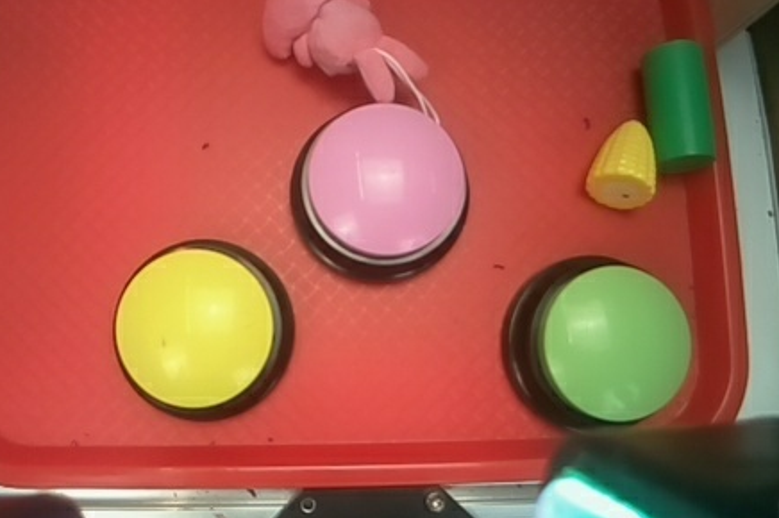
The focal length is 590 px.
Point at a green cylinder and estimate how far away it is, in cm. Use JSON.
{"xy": [679, 109], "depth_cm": 28.2}
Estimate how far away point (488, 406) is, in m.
0.296
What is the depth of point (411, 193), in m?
0.270
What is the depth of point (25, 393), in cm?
29.5
